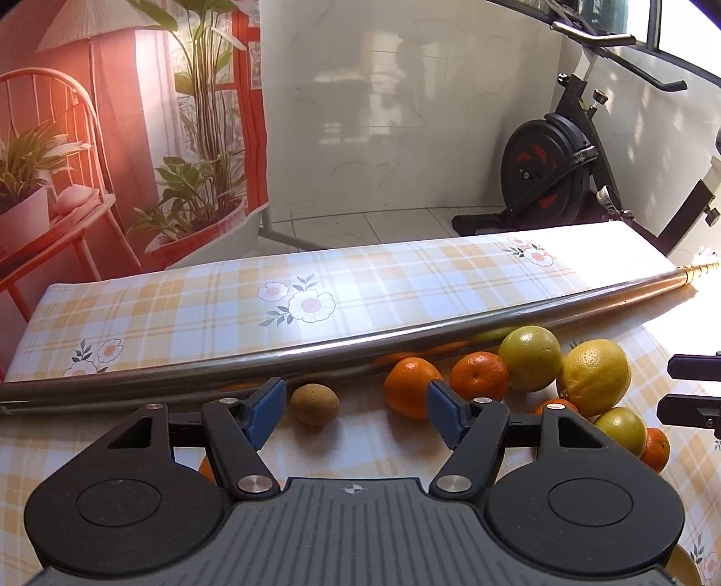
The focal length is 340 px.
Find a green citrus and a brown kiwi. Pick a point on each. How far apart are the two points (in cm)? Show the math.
Green citrus: at (531, 359), depth ≈ 19.9 cm
Brown kiwi: at (313, 404), depth ≈ 19.1 cm
Offset across the image ≈ 14.2 cm
Depth offset = 19.9 - 19.1 = 0.8 cm
Straight-line distance = √(offset across the image² + depth offset²) = √(14.2² + 0.8²) = 14.2 cm
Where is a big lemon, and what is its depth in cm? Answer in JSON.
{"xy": [594, 377], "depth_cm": 17.7}
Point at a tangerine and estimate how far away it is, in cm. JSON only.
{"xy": [479, 375], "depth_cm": 19.6}
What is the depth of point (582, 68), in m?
0.72
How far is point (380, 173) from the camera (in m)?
1.28
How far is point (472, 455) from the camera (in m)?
0.07
